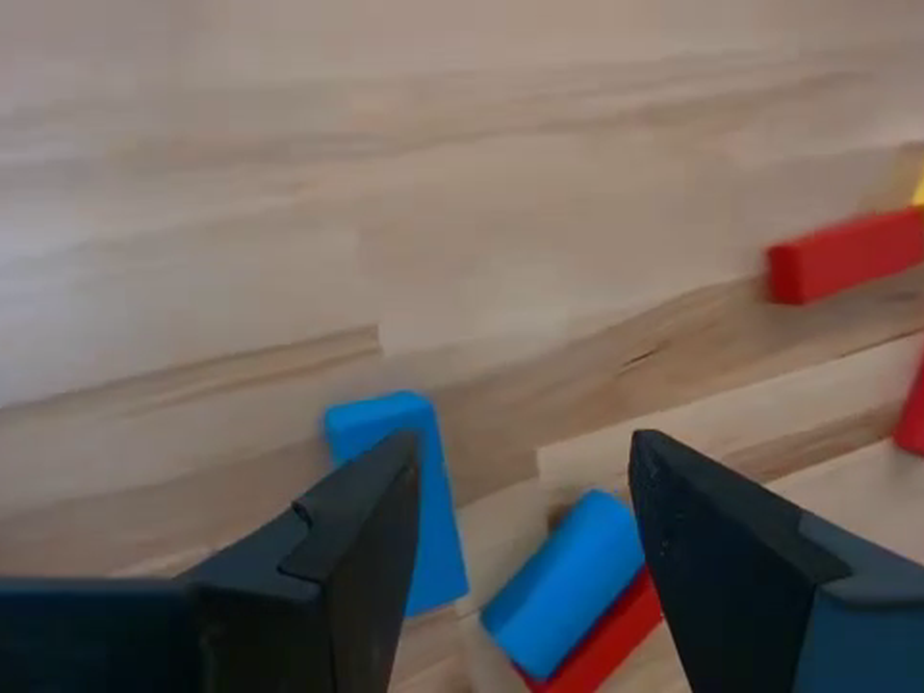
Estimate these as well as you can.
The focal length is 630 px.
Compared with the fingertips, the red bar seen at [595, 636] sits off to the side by 3.0cm to the right.
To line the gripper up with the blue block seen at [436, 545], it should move 2.4cm to the left and 6.6cm down.
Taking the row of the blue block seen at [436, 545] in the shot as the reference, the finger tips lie above it.
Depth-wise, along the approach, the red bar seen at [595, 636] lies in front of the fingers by 7.1cm.
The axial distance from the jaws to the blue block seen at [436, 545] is 6.4cm.
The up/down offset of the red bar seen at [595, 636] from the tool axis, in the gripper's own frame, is 11.0cm down.
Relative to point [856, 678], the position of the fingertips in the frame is higher.
